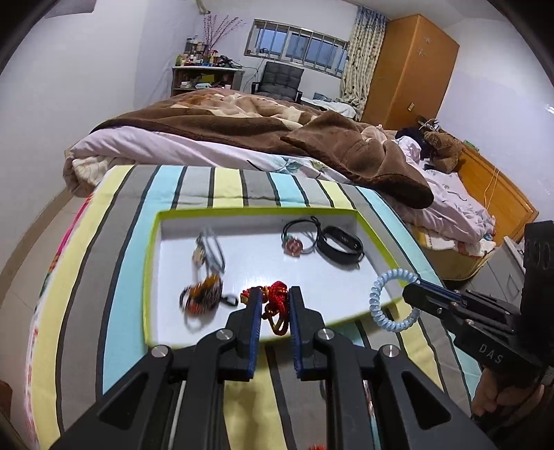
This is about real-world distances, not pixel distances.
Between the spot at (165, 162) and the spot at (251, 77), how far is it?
The Euclidean distance from the spot at (251, 77) to the spot at (165, 162) measures 228.9 centimetres.
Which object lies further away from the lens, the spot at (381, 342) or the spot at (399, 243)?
Depth comparison of the spot at (381, 342) and the spot at (399, 243): the farther is the spot at (399, 243).
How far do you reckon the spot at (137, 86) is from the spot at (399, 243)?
The estimated distance from the spot at (399, 243) to the spot at (137, 86) is 201.0 centimetres.
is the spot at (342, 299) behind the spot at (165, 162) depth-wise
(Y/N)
N
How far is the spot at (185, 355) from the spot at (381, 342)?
The distance separating the spot at (185, 355) and the spot at (381, 342) is roughly 20.6 centimetres.
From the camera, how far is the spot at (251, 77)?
The estimated depth of the spot at (251, 77) from the camera is 197.7 centimetres.
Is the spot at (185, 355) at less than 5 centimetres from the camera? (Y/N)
N
